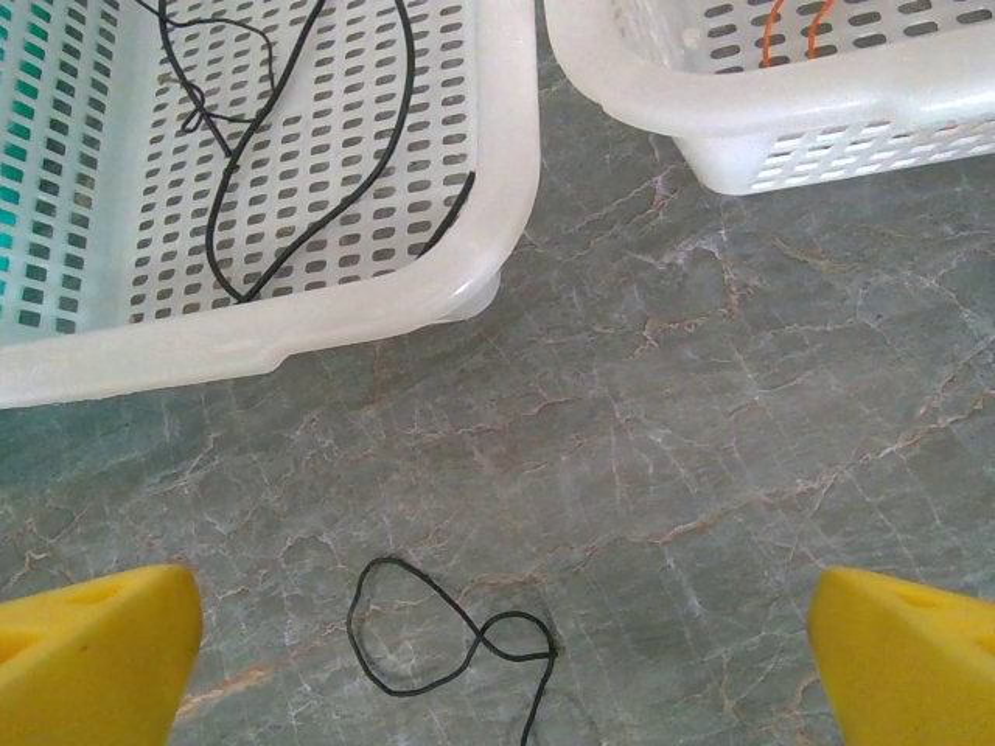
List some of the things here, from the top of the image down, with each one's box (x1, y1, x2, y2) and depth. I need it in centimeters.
white plastic basket: [0, 0, 539, 407]; 28.3 cm
white plastic basket: [546, 0, 995, 194]; 10.9 cm

